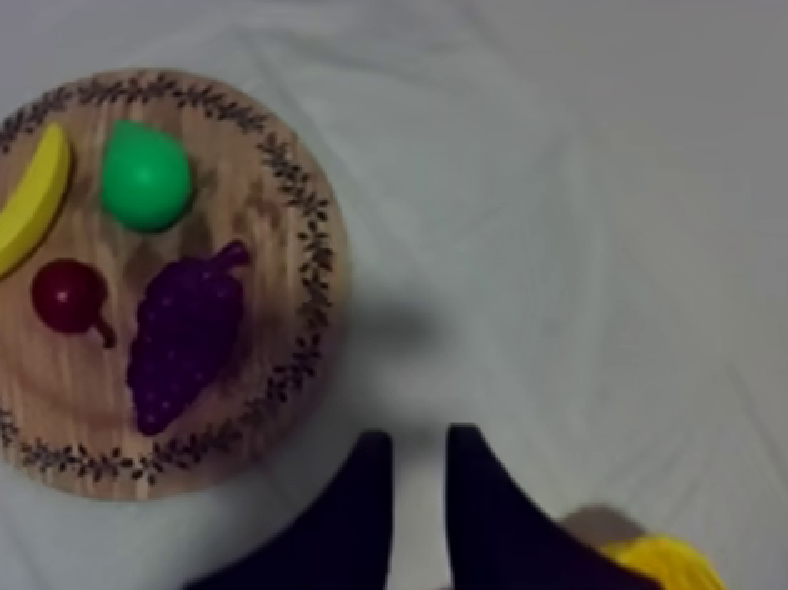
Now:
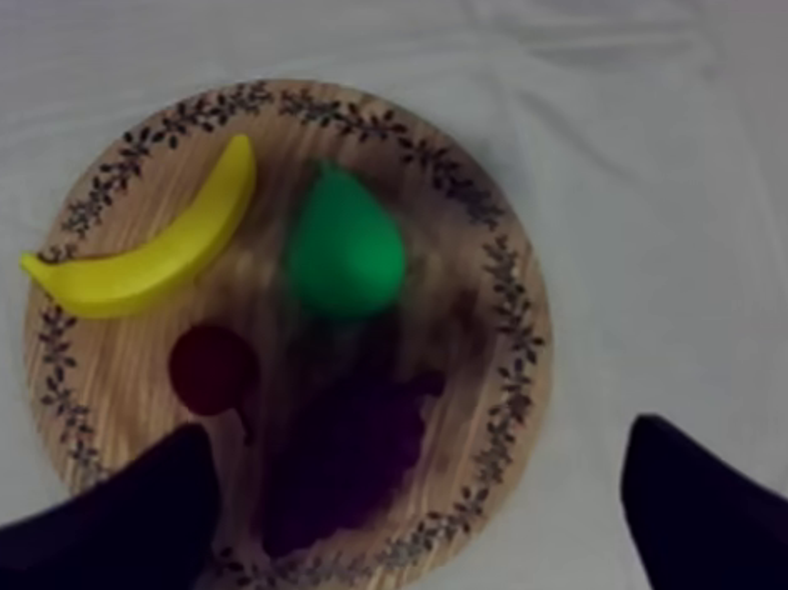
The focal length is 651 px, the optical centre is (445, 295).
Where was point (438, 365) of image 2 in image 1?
[245, 244]
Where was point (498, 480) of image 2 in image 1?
[325, 323]
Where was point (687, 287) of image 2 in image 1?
[450, 132]
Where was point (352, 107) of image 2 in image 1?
[132, 81]
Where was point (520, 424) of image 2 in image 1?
[329, 271]
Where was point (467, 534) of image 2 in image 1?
[313, 377]
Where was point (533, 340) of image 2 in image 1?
[319, 203]
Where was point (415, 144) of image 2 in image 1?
[185, 91]
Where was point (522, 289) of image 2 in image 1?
[297, 167]
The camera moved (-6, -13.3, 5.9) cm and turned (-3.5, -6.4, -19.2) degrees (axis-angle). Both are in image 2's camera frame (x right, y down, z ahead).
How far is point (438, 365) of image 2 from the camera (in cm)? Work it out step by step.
Match in image 1: (245, 244)
Lens distortion: small
With the camera's turn undone = (245, 244) rotated by (3.5, 6.4, 19.2) degrees = (353, 156)
Shift in y = 156 − 365 = -209 px
Pixels from centre = 156 − 295 = -139 px
Depth = (focal length × move down − pixels from centre × move ahead) ÷ shift = (651 × (-13.3) − (-139) × 5.9) ÷ (-209) = (-8658.3 − (-820.1)) ÷ (-209) = -7838.2 ÷ (-209) = 37.5 cm
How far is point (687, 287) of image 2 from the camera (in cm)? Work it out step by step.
Match in image 1: (450, 132)
Lens distortion: too large to triangulate
Estimated depth ≈ 42.0 cm
